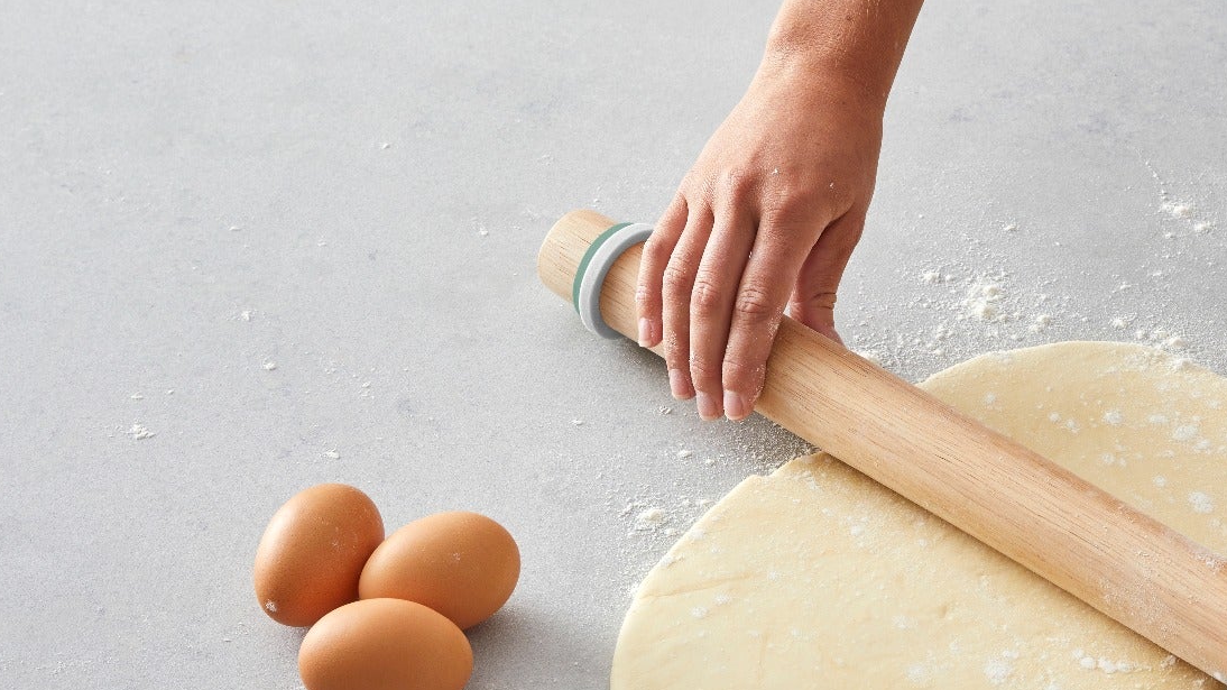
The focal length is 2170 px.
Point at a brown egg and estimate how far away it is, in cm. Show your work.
Pixel: (386, 660)
Opposite edges: (302, 660), (472, 660)
Size in pixels = 472 - 302 = 170 px
Real size: about 5.6 cm
Depth = focal length * real size / size in pixels = 2170 * 5.6 / 170 = 71.5 cm
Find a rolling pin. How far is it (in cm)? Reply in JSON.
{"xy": [1100, 554], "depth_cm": 74.9}
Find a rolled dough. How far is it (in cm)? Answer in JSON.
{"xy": [946, 626], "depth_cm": 76.1}
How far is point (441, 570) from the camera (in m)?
0.739
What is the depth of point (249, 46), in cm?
100.3
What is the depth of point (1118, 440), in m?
0.827
